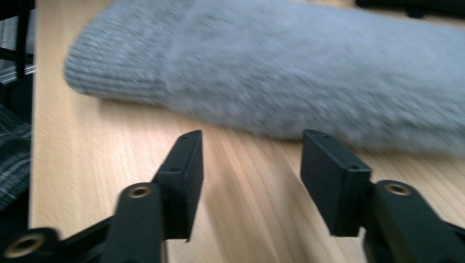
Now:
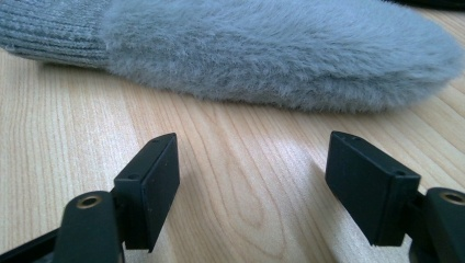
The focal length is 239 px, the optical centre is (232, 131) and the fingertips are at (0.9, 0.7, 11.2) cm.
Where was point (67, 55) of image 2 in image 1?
[130, 95]
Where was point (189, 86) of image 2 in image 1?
[248, 125]
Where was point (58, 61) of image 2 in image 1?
[120, 99]
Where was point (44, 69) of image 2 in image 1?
[104, 104]
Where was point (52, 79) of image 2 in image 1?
[111, 113]
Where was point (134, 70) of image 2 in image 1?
[194, 110]
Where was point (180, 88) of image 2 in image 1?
[238, 126]
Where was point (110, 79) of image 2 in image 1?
[166, 114]
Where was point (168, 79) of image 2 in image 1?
[227, 118]
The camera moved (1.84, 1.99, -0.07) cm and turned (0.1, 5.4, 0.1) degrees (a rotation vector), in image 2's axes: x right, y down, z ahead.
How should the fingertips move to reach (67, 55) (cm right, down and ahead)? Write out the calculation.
Same point in image 1: (130, 95)
Lens distortion: small
Without the rotation = (130, 95) rotated by (-0.1, -5.4, -0.1) degrees = (102, 94)
Parallax in y = 94 - 55 = 39 px
Pixels from centre = 94 - 131 = -37 px
Depth = (focal length · move down - pixels from centre · move ahead) / parallax = (239 · 1.99 - (-37) · (-0.07)) / 39 = (475.61 - 2.59) / 39 = 473.02 / 39 = 12.1 cm
Right of the camera = (x - centre x) · depth / focal length = (67 - 232) · 12.1 / 239 = -8.4 cm
Down from the camera = (y - centre y) · depth / focal length = (55 - 131) · 12.1 / 239 = -3.8 cm
From the fingertips = (right, down, depth) - fingertips = (-8.4, -3.8, 12.1) - (0.9, 0.7, 11.2) = (-9.3, -4.5, 0.9) cm
If I closed now, would that point be between the fingertips? no
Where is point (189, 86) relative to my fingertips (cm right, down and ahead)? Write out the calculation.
Same point in image 1: (248, 125)
Lens distortion: small
Without the rotation = (248, 125) rotated by (-0.1, -5.4, -0.1) degrees = (225, 125)
Parallax in y = 125 - 86 = 39 px
Pixels from centre = 125 - 131 = -6 px
Depth = (focal length · move down - pixels from centre · move ahead) / parallax = (239 · 1.99 - (-6) · (-0.07)) / 39 = (475.61 - 0.42) / 39 = 475.19 / 39 = 12.2 cm
Right of the camera = (x - centre x) · depth / focal length = (189 - 232) · 12.2 / 239 = -2.2 cm
Down from the camera = (y - centre y) · depth / focal length = (86 - 131) · 12.2 / 239 = -2.3 cm
From the fingertips = (right, down, depth) - fingertips = (-2.2, -2.3, 12.2) - (0.9, 0.7, 11.2) = (-3.1, -3.0, 1.0) cm
If I closed now, would that point be between the fingertips? no
